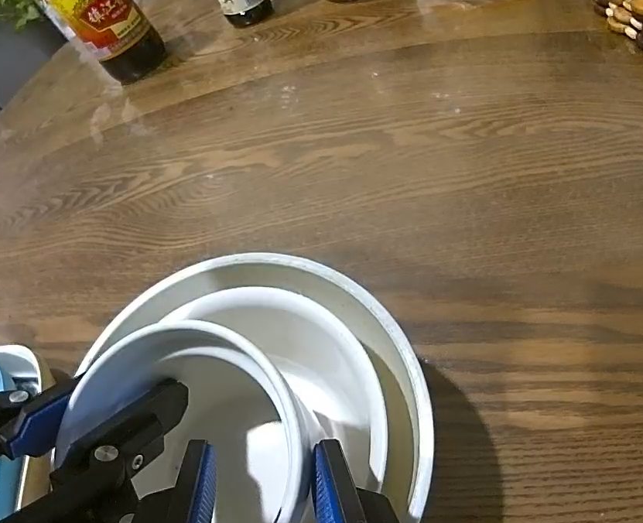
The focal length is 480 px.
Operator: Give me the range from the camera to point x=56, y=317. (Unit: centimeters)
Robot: 27.8 centimeters.
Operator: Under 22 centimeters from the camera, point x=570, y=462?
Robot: Yes.
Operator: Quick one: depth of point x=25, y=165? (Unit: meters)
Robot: 0.422 meters.
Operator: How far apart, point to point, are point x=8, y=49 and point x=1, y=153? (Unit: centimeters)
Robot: 95.1 centimeters.
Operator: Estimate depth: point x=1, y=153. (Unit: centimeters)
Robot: 47.9 centimeters.
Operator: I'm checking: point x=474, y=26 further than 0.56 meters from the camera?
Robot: No.
